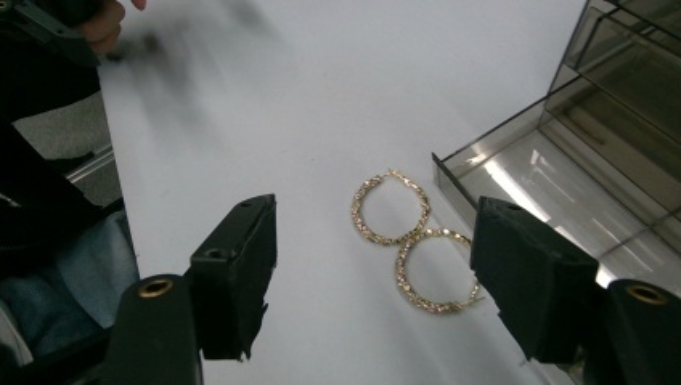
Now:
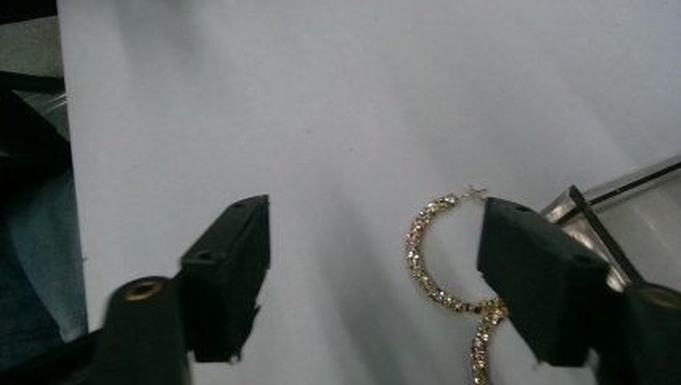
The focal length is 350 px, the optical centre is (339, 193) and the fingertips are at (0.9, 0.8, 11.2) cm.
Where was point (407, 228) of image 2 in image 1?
[351, 200]
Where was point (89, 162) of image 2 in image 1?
[134, 194]
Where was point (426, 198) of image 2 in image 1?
[362, 180]
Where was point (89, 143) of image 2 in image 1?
[132, 181]
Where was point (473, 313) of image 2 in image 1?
[395, 244]
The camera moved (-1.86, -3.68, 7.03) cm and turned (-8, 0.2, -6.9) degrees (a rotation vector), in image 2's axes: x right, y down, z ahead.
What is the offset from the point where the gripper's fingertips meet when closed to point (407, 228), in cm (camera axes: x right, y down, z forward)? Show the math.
Same point in image 1: (351, 200)
Lens distortion: small
With the camera's turn undone = (351, 200) rotated by (8, -0.2, 6.9) degrees = (352, 152)
Parallax in y = 152 - 228 = -76 px
Pixels from centre = 152 - 193 = -41 px
Depth = (focal length * move down - pixels from centre * move ahead) / parallax = (350 * (-3.68) - (-41) * 7.03) / (-76) = (-1288 - (-288.23)) / (-76) = -999.77 / (-76) = 13.2 cm
Right of the camera = (x - centre x) * depth / focal length = (407 - 339) * 13.2 / 350 = 2.6 cm
Down from the camera = (y - centre y) * depth / focal length = (228 - 193) * 13.2 / 350 = 1.3 cm
Offset = (right, down, depth) - fingertips = (2.6, 1.3, 13.2) - (0.9, 0.8, 11.2) = (1.7, 0.5, 2.0) cm
Would closing now pinch that exact spot? no
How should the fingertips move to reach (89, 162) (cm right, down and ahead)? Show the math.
Same point in image 1: (134, 194)
Lens distortion: small
With the camera's turn undone = (134, 194) rotated by (8, -0.2, 6.9) degrees = (134, 120)
Parallax in x = 134 - 89 = 45 px
Pixels from centre = 134 - 339 = -205 px
Depth = (focal length * move right - pixels from centre * move ahead) / parallax = (350 * (-1.86) - (-205) * 7.03) / 45 = (-651 - (-1441.15)) / 45 = 790.15 / 45 = 17.6 cm
Right of the camera = (x - centre x) * depth / focal length = (89 - 339) * 17.6 / 350 = -12.6 cm
Down from the camera = (y - centre y) * depth / focal length = (162 - 193) * 17.6 / 350 = -1.6 cm
Offset = (right, down, depth) - fingertips = (-12.6, -1.6, 17.6) - (0.9, 0.8, 11.2) = (-13.5, -2.4, 6.4) cm
Would closing now pinch that exact spot? no
